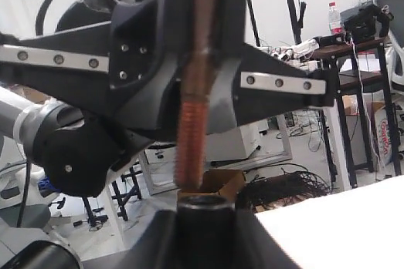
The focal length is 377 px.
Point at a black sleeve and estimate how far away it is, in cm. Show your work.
Position in the image: (204, 256)
Edges: (177, 257), (232, 257)
Apparent span = 232 - 177 = 55 px
Physical span ~ 1.6 cm
Depth = focal length * physical span / apparent span = 377 * 1.6 / 55 = 11.0 cm
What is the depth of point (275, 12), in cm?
356.3
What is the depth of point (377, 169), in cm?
224.7
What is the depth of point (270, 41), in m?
3.637
